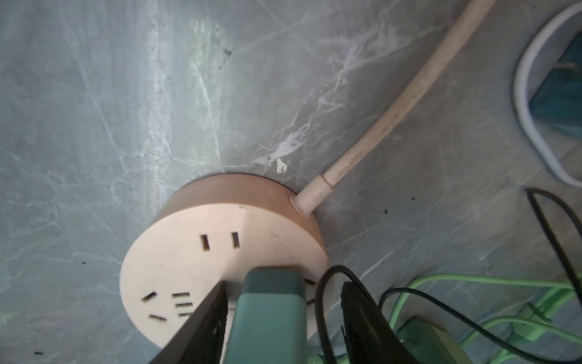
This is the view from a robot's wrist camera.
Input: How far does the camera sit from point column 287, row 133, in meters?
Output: roughly 0.100 meters
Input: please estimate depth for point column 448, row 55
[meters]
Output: roughly 0.092 meters
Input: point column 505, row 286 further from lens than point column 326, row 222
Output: yep
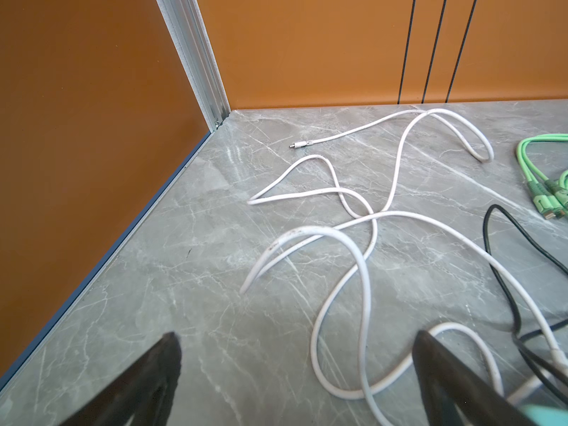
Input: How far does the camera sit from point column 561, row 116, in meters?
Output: roughly 0.268 meters
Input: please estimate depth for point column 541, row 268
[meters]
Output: roughly 0.164 meters
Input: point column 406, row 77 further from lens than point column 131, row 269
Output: yep
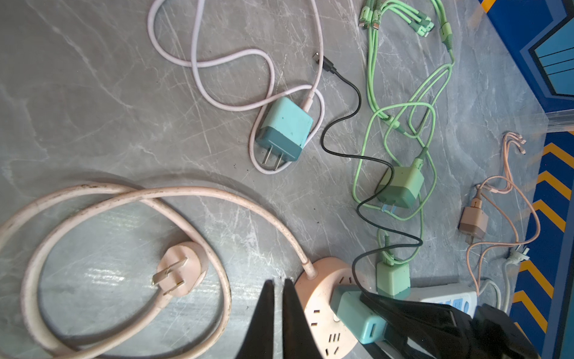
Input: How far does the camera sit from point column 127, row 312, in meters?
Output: roughly 0.163 meters
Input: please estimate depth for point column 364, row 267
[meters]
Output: roughly 0.290 meters
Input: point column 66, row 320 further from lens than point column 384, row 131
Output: nope
